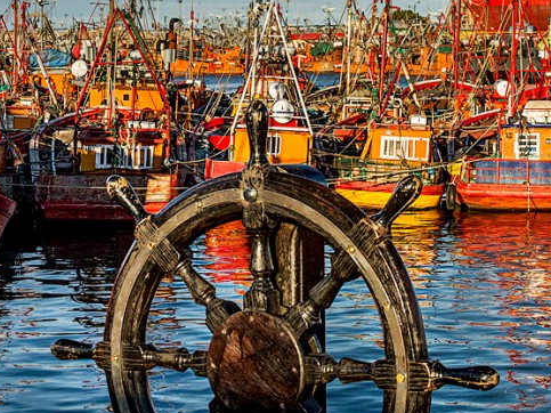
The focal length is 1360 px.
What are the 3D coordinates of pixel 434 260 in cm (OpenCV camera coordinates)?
(399, 136, 3414)

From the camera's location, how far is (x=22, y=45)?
74882 millimetres

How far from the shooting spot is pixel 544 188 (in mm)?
41275

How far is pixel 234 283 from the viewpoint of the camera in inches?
1191

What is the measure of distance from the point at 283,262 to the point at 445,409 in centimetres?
1370

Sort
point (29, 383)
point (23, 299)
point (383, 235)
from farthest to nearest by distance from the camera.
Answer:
point (23, 299) > point (29, 383) > point (383, 235)

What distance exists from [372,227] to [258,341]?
0.67m

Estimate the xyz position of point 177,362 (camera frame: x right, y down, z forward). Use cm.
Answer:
(-42, 67, 588)

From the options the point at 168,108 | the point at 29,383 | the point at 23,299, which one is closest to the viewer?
the point at 29,383

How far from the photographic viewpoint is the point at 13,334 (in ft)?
82.7

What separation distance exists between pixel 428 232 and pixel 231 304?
33.6 meters

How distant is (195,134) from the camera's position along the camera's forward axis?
1932 inches

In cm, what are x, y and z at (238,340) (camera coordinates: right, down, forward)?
(-15, 54, 555)

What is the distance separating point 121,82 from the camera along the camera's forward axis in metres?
58.5

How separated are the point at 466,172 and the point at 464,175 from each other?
0.08 metres

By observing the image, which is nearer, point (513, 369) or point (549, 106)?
point (513, 369)

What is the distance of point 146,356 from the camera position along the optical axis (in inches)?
231

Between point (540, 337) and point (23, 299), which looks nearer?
point (540, 337)

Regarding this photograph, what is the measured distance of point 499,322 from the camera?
26.4 metres

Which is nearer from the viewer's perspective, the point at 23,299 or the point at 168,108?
the point at 23,299

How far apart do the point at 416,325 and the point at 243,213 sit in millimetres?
882

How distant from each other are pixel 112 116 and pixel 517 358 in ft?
67.8

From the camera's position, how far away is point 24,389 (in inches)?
806
